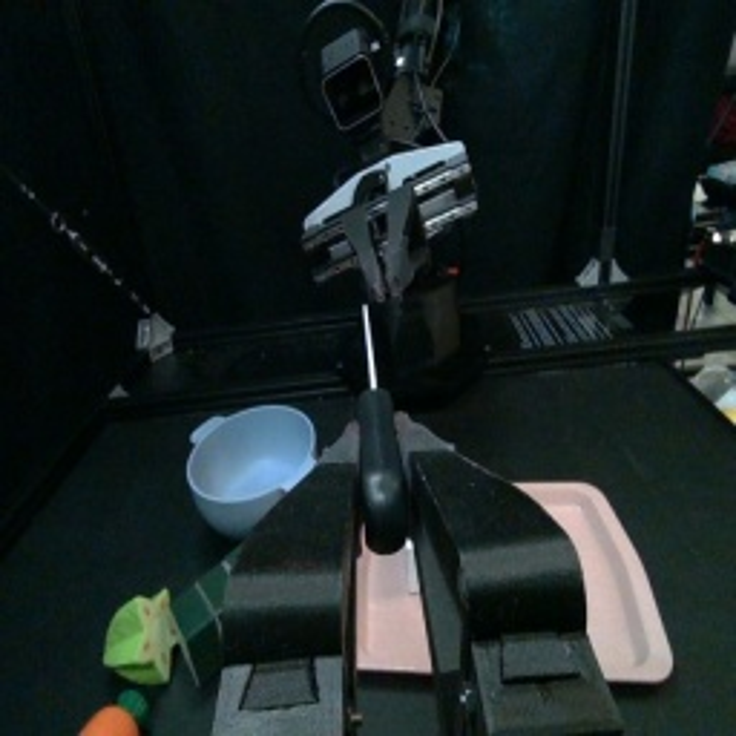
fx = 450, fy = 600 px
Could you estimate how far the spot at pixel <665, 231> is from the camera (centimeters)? 72
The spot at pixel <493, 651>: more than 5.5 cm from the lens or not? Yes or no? yes
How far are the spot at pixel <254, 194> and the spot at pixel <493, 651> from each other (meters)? 0.72
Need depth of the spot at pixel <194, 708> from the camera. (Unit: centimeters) 29
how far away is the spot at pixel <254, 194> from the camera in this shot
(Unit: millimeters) 718
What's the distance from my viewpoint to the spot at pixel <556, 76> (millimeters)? 664
